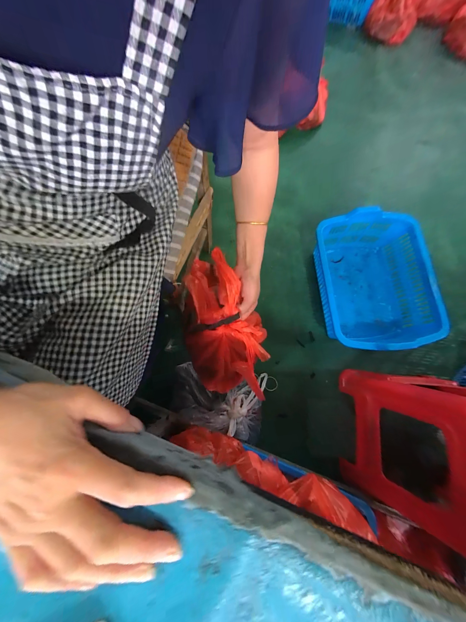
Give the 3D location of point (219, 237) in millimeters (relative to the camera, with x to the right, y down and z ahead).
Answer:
(-62, -349, 1059)

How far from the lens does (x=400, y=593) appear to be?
0.506ft

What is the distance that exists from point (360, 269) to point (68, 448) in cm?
115.2

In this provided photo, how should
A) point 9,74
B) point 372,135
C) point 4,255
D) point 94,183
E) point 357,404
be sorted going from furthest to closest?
point 372,135 → point 357,404 → point 4,255 → point 94,183 → point 9,74

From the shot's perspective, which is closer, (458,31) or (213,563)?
(213,563)

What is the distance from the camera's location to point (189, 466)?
0.175m

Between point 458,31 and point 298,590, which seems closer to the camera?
point 298,590

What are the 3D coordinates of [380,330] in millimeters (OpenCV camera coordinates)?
(598, 81, 906)

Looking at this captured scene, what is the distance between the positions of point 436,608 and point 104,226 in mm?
479

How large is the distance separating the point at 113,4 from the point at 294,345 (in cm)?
93.8

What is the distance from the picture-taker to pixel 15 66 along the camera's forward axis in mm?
128

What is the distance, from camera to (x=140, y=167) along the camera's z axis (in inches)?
8.49

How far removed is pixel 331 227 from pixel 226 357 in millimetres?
723

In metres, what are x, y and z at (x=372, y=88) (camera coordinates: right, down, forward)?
(0.908, -1.447, 1.453)

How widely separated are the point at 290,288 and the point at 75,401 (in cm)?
93.6

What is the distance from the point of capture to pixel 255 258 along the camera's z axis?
1.372 feet

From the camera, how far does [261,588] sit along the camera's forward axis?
0.152 m

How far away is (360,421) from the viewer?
0.776 meters

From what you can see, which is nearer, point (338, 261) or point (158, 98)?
point (158, 98)

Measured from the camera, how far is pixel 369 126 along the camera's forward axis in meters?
1.410

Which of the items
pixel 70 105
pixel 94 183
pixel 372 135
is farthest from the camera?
pixel 372 135

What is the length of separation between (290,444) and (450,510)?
1.480ft

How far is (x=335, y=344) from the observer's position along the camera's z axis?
0.947m
